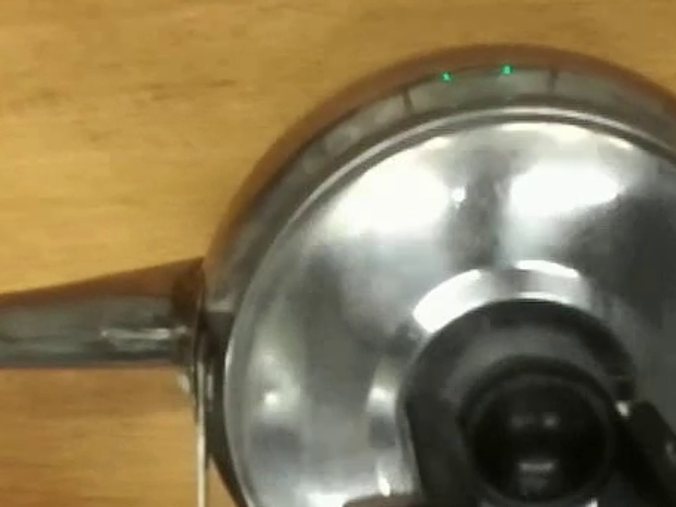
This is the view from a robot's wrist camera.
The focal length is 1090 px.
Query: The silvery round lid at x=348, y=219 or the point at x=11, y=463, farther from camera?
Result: point at x=11, y=463
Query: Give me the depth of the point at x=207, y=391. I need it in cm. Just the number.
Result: 18.2
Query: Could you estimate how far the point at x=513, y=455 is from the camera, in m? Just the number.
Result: 0.158
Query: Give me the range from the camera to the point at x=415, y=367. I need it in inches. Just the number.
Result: 6.6
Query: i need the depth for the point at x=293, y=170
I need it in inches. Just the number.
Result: 6.9
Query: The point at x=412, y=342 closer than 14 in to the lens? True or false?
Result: true
